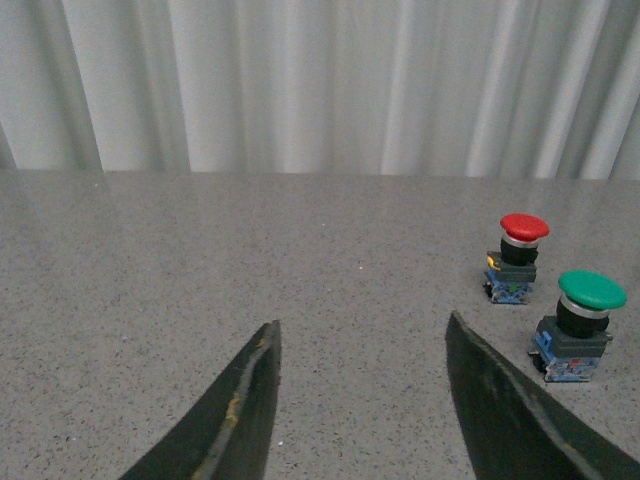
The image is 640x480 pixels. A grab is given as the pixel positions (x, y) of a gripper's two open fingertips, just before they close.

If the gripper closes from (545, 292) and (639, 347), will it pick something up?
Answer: Yes

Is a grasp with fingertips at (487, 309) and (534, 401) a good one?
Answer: No

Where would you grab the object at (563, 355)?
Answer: [[532, 302], [632, 340]]

